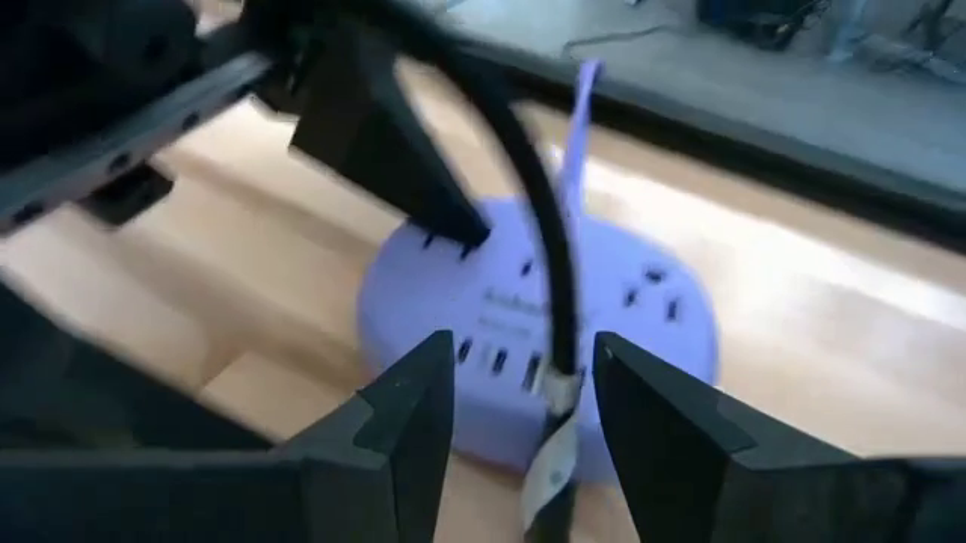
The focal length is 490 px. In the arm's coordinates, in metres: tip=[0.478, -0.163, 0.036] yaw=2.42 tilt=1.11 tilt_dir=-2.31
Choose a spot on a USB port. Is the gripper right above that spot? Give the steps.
USB port: pixel (501, 353)
Spot straight below the gripper: (518, 399)
Offset right in the image ~ -0.004 m
Offset up in the image ~ 0.012 m
Image right, in the arm's axes = (cos(yaw), sin(yaw)) = (cos(2.42), sin(2.42)) = (-0.751, 0.661)
Image up, in the arm's axes = (-sin(yaw), cos(yaw)) = (-0.661, -0.751)
Move = offset right * image right + offset up * image up = -0.004 * (-0.751, 0.661) + 0.012 * (-0.661, -0.751) = (-0.005, -0.012) m
New position = tip + move = (0.478, -0.163) + (-0.005, -0.012) = (0.473, -0.175) m
Distance to move = sqrt((-0.005)**2 + (-0.012)**2) = 0.013 m
Lined up (within 0.02 m)? 0.013 < 0.02, so yes
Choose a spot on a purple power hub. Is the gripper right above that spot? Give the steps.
Purple power hub: pixel (433, 287)
Spot straight below the gripper: (518, 399)
Offset right in the image ~ -0.024 m
Offset up in the image ~ 0.035 m
Image right, in the arm's axes = (cos(yaw), sin(yaw)) = (cos(2.42), sin(2.42)) = (-0.751, 0.661)
Image up, in the arm's axes = (-sin(yaw), cos(yaw)) = (-0.661, -0.751)
Move = offset right * image right + offset up * image up = -0.024 * (-0.751, 0.661) + 0.035 * (-0.661, -0.751) = (-0.005, -0.042) m
New position = tip + move = (0.478, -0.163) + (-0.005, -0.042) = (0.473, -0.205) m
Distance to move = sqrt((-0.005)**2 + (-0.042)**2) = 0.042 m
Lined up (within 0.02 m)? 0.042 >= 0.02, so no
